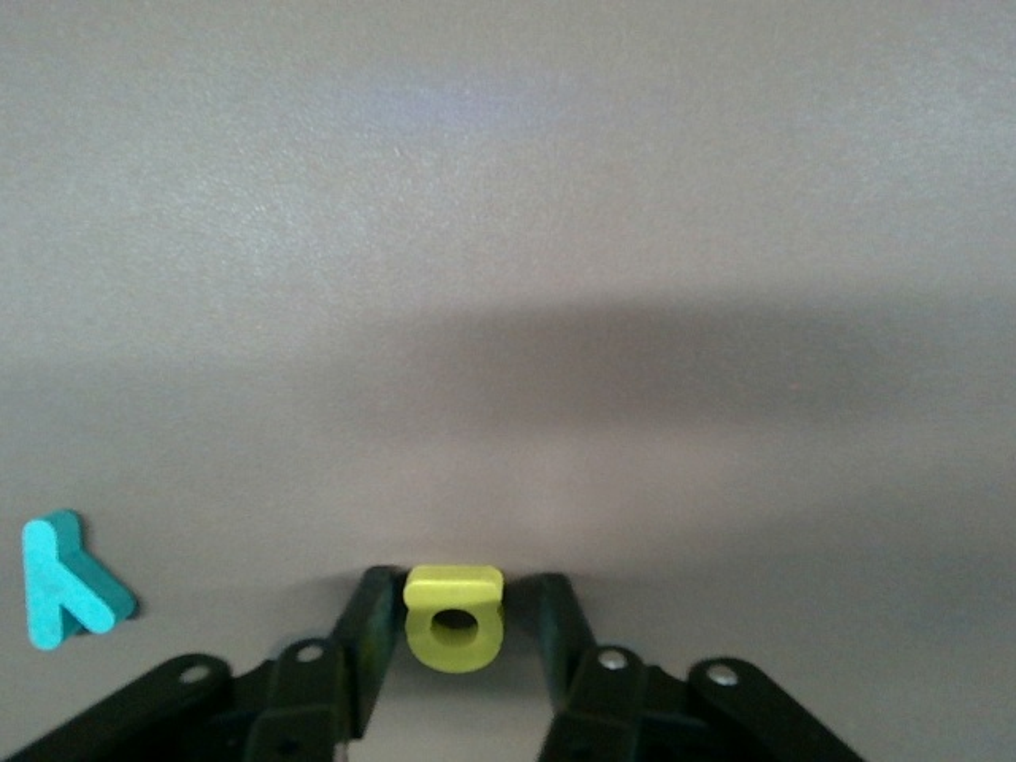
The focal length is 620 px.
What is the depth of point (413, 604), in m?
0.148
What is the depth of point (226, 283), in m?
0.144
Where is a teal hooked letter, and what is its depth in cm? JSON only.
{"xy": [72, 594], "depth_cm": 15.1}
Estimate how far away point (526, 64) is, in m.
0.134
